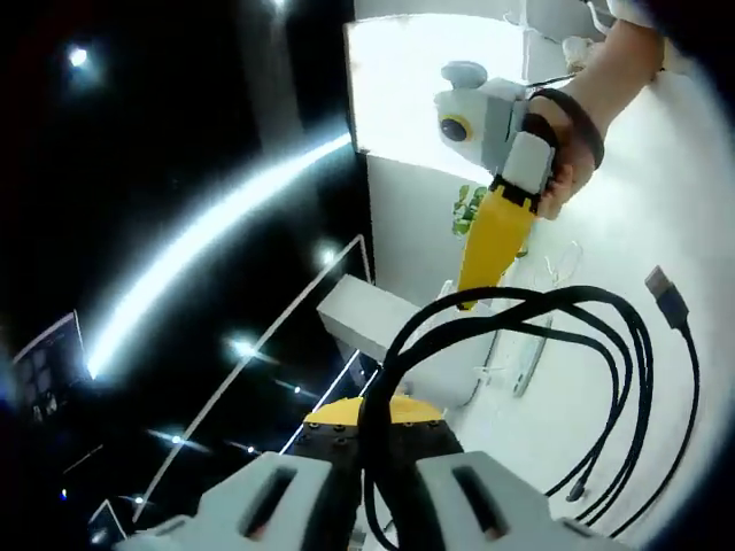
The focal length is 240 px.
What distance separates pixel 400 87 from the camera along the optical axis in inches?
76.91

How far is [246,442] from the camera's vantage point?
3.151 meters

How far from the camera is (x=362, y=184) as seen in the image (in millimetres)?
3337

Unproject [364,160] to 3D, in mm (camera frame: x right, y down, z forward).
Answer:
(-153, -1604, 2977)

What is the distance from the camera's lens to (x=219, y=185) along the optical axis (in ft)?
5.451

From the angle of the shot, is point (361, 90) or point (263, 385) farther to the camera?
point (263, 385)

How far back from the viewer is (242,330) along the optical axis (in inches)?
101.12

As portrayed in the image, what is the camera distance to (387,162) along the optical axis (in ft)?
9.157

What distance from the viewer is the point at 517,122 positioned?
0.114 metres

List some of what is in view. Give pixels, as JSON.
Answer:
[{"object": "USB plug", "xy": [663, 287]}, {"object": "data cable", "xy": [626, 366]}, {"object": "white desktop", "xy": [678, 218]}]

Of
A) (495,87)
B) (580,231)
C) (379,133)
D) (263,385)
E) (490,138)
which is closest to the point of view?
(495,87)

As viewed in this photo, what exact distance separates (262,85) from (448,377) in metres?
2.504

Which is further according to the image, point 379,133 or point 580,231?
point 379,133

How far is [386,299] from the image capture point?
3.294 m

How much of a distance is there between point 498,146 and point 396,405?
0.184 m

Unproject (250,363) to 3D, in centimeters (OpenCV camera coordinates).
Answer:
(-172.6, 115.7, 287.9)

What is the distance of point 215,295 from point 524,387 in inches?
101.89

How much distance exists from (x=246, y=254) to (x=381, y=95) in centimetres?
227.5
